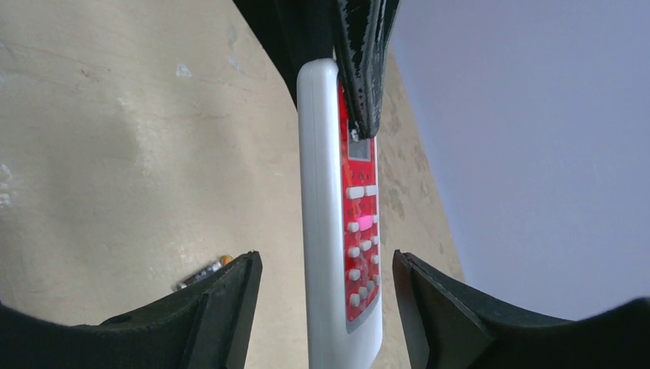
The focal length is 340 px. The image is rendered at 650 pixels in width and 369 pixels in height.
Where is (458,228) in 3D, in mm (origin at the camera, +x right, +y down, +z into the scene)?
(310, 101, 771)

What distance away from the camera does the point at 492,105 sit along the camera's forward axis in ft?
2.23

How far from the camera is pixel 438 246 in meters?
0.69

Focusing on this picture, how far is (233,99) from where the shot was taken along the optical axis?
388mm

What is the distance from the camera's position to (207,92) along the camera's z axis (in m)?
0.36

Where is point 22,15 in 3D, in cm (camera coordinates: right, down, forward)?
(-22.9, -12.7, 25.9)

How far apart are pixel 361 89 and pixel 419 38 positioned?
70.2 centimetres

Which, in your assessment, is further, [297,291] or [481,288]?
[481,288]

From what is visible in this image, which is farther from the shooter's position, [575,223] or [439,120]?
[439,120]

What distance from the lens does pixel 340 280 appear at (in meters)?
0.12

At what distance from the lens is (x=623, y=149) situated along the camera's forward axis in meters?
0.57

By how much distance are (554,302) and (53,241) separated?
0.82m

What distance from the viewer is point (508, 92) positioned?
657mm

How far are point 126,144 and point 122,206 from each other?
0.05 meters

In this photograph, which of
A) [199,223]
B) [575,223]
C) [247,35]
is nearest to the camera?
[199,223]

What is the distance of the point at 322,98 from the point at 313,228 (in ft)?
0.15

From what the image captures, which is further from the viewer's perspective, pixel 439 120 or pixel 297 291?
pixel 439 120

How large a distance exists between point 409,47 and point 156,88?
1.967ft

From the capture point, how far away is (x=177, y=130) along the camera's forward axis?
329mm

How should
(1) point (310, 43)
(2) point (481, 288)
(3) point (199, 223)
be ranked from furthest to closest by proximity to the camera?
1. (2) point (481, 288)
2. (3) point (199, 223)
3. (1) point (310, 43)

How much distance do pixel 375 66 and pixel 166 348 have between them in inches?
4.68

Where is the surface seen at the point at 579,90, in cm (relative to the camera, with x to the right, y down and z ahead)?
(45.4, -16.8, 58.9)

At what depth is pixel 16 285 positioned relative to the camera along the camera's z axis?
221 millimetres
